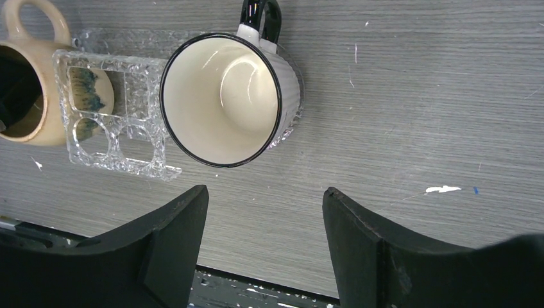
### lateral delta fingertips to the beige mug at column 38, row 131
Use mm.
Something like 191 mm to the left.

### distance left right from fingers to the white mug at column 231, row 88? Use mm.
33 mm to the left.

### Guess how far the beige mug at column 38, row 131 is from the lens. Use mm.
Maybe 232 mm.

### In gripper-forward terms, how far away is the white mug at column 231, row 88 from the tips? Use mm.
Approx. 143 mm.

